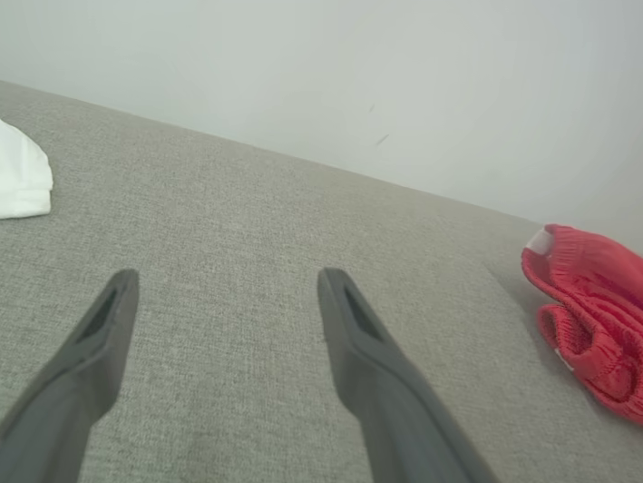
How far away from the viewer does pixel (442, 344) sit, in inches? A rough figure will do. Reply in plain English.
The z-distance from the camera to pixel (442, 344) is 10 inches.
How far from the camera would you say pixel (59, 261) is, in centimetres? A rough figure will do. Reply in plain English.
Pixel (59, 261) sits 20 centimetres from the camera.
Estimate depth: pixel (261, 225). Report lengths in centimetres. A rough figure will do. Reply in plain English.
Pixel (261, 225) appears at a camera distance of 29 centimetres.
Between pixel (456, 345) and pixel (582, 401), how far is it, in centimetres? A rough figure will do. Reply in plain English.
As the crow flies, pixel (582, 401) to pixel (456, 345) is 8 centimetres.
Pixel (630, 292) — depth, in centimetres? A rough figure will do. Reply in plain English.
Measured from the camera, pixel (630, 292) is 30 centimetres away.
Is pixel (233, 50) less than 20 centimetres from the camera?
Nope.
